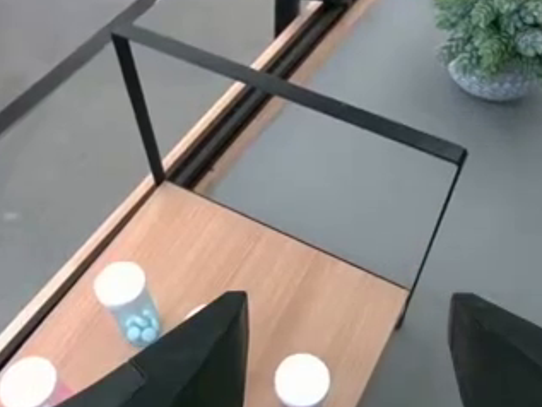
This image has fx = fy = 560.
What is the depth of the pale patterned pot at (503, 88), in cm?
50.4
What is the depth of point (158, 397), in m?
0.065
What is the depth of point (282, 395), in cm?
26.6
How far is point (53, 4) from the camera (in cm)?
196.3
